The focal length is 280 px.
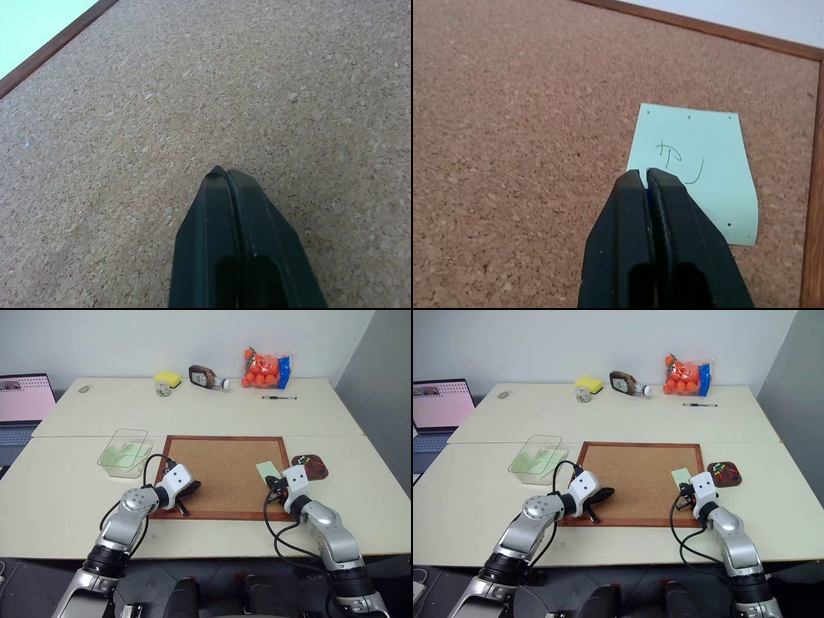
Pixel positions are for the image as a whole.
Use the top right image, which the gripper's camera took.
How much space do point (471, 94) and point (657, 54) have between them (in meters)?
0.120

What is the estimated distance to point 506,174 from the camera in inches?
4.61

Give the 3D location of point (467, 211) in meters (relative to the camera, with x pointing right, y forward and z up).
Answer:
(-0.057, 0.104, -0.022)

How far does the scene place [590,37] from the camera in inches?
8.06

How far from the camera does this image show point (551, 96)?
0.155m

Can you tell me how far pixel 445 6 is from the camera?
0.767ft

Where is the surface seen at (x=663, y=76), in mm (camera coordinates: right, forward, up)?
(28, 173, 48)

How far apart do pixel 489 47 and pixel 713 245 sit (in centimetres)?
19.2

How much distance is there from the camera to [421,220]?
3.98 inches

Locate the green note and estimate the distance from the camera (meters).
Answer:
(696, 170), 0.124 meters

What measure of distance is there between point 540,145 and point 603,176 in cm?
3.4

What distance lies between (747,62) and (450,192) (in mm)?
192

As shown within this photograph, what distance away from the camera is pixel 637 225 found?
0.068 metres

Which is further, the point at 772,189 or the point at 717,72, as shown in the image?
the point at 717,72

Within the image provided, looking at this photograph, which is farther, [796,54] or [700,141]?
[796,54]

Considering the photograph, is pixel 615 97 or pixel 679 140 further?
pixel 615 97

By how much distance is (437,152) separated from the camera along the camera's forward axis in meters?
0.123

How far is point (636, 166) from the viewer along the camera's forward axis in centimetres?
12.3
